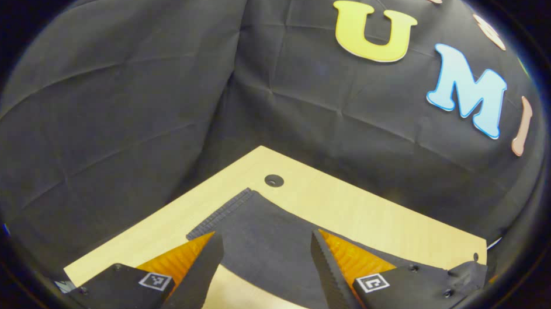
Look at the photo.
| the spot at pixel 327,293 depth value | 0.08 meters |
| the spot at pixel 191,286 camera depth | 0.07 meters |
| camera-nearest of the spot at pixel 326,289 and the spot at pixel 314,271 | the spot at pixel 326,289 |
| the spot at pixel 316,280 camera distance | 0.29 meters |
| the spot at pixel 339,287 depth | 0.06 meters |
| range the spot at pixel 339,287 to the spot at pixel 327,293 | 0.02 meters |
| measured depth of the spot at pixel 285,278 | 0.29 meters |
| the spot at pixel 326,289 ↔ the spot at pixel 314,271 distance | 0.30 meters |
